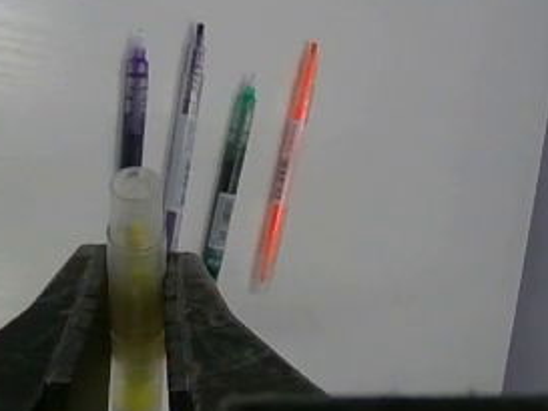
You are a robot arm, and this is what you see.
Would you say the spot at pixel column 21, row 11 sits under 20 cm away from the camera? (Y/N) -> N
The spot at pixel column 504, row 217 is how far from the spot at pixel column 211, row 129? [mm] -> 343 mm
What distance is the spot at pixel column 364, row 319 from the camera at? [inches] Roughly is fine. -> 21 in
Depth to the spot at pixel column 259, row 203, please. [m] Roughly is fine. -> 0.44 m
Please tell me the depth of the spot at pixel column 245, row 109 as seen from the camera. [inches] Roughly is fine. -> 16 in
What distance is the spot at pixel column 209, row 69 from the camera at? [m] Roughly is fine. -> 0.39 m
